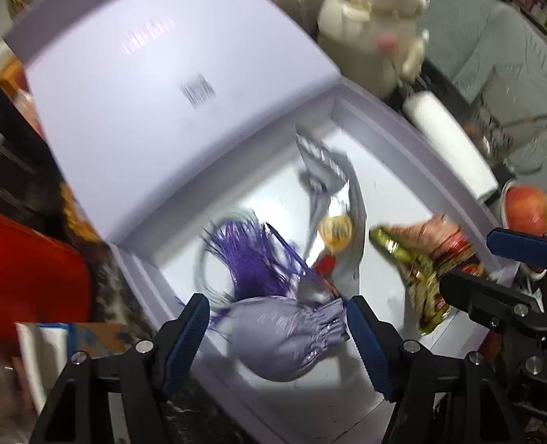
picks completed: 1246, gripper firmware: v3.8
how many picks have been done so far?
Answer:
1246 picks
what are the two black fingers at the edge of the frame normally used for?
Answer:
They're used for gripping and picking up objects.
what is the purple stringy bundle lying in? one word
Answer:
Bin
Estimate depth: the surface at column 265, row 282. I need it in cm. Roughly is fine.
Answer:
16 cm
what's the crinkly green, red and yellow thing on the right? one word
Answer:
Wrapper
